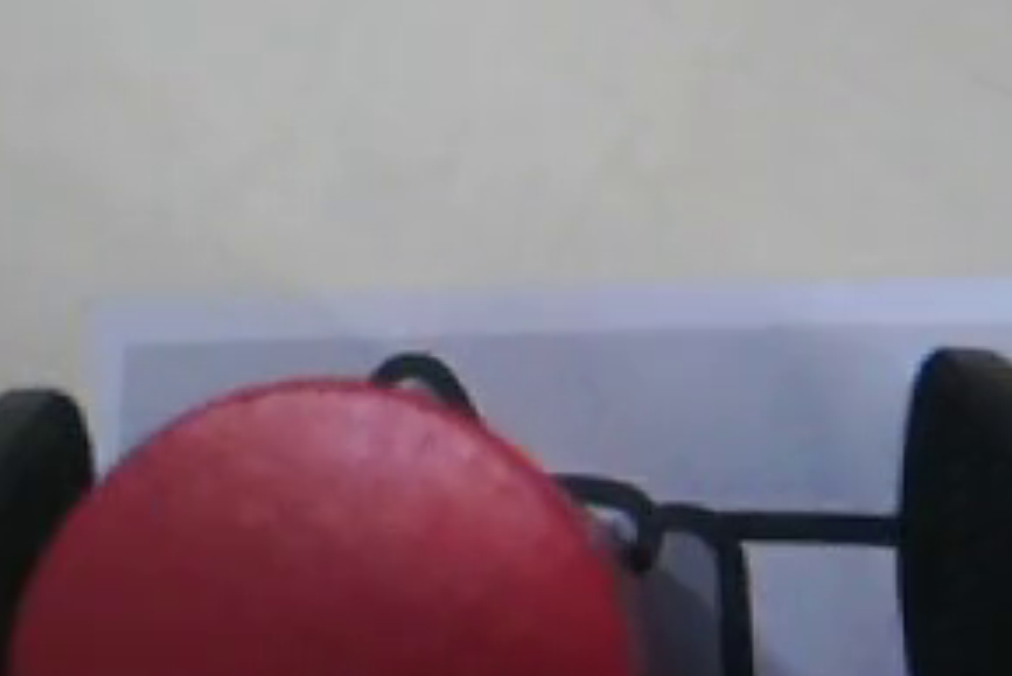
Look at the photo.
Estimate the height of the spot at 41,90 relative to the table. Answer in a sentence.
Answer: It's 0.0 centimetres up.
